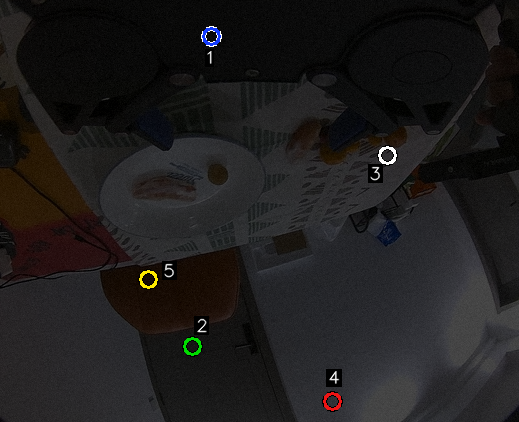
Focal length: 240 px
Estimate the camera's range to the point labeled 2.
56.7 inches

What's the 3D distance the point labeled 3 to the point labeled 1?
17.7 inches

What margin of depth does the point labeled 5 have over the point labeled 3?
13.6 inches

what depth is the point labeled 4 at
50.3 inches

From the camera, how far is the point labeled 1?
1.7 inches

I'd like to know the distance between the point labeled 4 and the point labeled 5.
63.0 inches

